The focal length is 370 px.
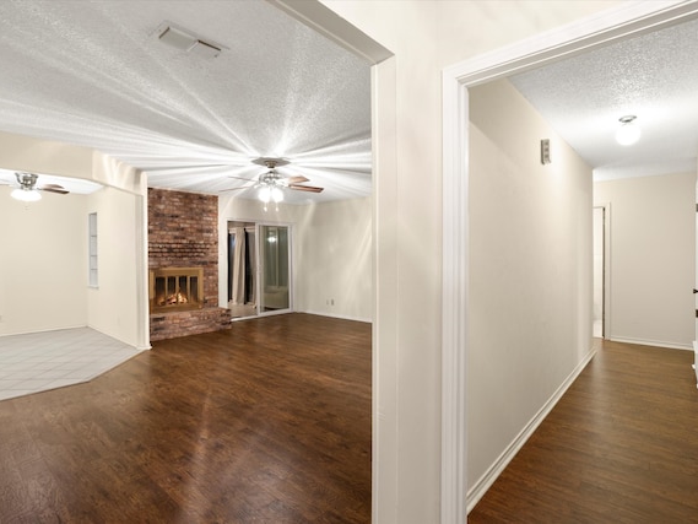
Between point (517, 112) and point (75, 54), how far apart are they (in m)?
2.81

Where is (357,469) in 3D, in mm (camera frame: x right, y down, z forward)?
(53, 1305, 2350)

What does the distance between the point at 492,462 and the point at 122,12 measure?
313cm

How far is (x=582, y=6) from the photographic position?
1.26 metres

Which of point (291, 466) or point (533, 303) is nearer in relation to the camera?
point (291, 466)

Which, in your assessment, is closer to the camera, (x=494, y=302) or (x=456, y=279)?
(x=456, y=279)

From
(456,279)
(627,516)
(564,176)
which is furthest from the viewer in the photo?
(564,176)

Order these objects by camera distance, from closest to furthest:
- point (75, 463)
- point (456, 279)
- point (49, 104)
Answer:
point (456, 279) < point (75, 463) < point (49, 104)

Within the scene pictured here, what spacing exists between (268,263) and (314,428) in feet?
20.0

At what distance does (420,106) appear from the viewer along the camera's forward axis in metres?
1.49

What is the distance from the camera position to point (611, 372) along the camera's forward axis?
4244mm

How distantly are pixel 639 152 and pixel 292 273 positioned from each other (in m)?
6.57

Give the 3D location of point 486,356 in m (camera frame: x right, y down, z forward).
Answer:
(0.79, 0.54, 2.16)

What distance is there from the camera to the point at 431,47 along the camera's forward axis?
1571mm

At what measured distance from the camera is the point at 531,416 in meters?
2.85

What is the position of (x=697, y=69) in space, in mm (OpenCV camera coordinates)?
(2227, -1232, 2403)

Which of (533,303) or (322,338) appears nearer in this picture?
(533,303)

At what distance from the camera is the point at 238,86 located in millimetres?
2610

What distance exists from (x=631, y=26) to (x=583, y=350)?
167 inches

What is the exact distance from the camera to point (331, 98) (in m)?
2.80

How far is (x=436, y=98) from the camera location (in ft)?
5.17

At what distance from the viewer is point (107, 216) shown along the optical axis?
6.08m

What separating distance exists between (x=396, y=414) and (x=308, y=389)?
2.45m
